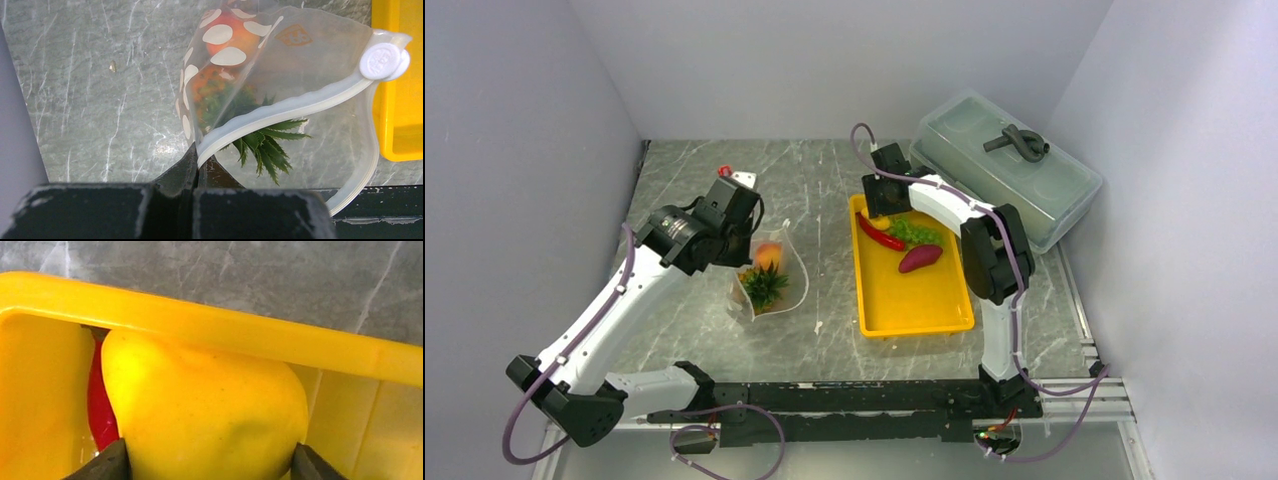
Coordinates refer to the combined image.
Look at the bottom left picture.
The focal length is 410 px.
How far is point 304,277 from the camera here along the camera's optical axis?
0.583ft

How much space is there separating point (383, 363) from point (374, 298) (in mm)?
66

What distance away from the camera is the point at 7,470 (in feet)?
0.47

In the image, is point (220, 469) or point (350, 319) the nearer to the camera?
point (220, 469)

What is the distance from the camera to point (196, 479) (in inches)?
4.85

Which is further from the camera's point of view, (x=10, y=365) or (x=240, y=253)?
(x=240, y=253)

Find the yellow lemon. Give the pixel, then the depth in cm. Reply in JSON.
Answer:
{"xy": [206, 422], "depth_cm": 12.2}

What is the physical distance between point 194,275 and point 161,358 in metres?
0.06

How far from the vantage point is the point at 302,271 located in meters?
0.18

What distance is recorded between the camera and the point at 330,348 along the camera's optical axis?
0.12m

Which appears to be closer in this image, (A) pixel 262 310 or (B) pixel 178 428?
(B) pixel 178 428

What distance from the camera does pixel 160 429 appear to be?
12.4 cm

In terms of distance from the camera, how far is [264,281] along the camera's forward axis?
0.588 ft

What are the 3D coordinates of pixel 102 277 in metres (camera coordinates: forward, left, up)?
(0.184, 0.047, 0.035)

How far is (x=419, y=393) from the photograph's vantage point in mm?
181

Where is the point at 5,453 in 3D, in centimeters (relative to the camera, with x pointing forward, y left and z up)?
(14.0, 7.0, -3.2)

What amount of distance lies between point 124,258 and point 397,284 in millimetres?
117

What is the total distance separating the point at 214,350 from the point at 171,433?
1.18 inches
